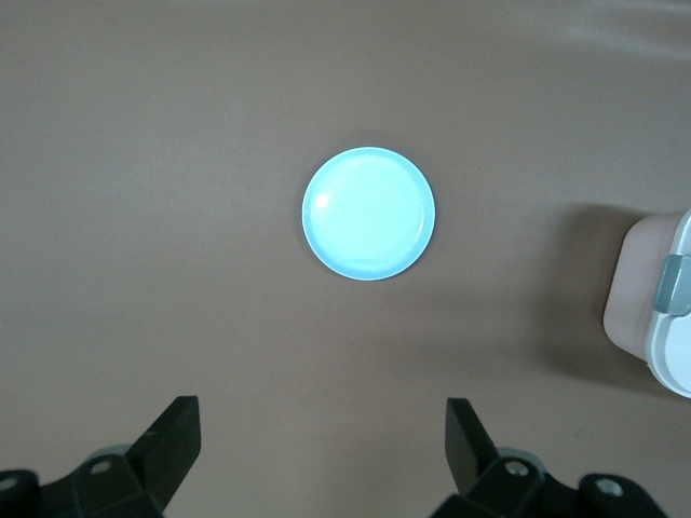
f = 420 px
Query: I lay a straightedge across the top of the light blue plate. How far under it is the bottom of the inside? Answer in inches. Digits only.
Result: 0.5
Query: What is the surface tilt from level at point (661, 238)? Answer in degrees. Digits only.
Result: 80
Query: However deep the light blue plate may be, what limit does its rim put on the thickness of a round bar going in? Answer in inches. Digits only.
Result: 6.8
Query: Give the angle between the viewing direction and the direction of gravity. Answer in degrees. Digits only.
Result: 3
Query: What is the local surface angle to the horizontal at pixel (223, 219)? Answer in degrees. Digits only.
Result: 0
